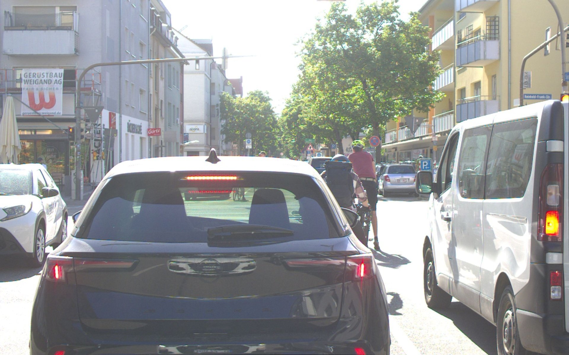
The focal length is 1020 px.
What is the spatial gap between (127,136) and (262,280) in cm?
4764

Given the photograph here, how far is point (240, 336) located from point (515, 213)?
3.13 metres

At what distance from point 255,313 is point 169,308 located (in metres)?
0.40

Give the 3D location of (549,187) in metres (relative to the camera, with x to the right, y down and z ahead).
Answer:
(1.68, 0.09, 6.39)

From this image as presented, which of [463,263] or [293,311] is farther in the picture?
[463,263]

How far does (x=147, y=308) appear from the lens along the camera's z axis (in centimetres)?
453

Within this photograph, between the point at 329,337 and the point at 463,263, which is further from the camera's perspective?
the point at 463,263

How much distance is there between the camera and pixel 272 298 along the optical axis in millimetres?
4667

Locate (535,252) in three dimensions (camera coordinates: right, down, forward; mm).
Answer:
(1633, 507, 6557)

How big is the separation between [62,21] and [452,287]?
40.2 meters

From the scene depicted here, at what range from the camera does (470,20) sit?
57797mm

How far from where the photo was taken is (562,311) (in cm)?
618

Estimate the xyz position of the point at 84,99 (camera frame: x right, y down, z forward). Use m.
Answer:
(-8.95, -3.32, 45.74)

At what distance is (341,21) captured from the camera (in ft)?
185

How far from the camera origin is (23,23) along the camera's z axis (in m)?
47.0

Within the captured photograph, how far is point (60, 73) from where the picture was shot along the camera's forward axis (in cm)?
4451

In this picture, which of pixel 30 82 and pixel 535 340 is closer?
pixel 535 340

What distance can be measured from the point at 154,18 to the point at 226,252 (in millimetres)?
58332

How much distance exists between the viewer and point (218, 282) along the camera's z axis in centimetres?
464

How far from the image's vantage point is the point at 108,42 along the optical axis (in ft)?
154

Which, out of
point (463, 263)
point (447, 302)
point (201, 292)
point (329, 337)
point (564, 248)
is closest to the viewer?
point (201, 292)

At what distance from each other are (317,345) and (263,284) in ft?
1.21

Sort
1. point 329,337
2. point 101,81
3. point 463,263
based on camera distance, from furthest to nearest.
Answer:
point 101,81 → point 463,263 → point 329,337
